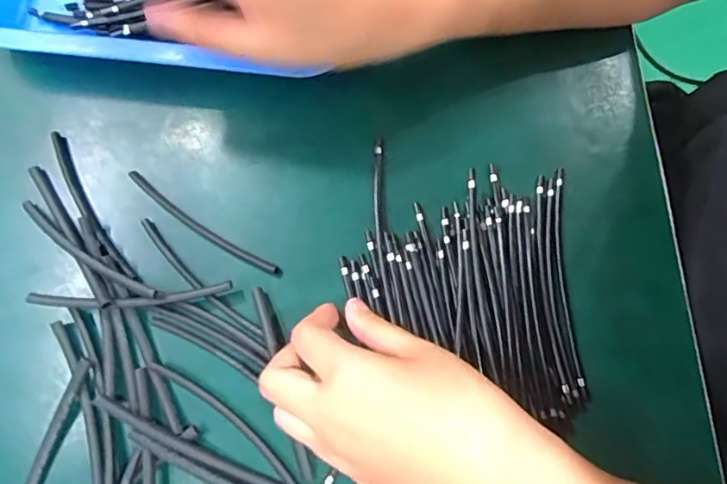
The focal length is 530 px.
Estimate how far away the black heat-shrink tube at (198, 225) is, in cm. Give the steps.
Edge pixels: (128, 174), (280, 276)
Real span ≈ 11.6 cm
Span in pixels = √((280 - 128)² + (276 - 174)²) = 183 px
Depth = focal length × real span / span in pixels = 530 × 11.6 / 183 = 33.6 cm
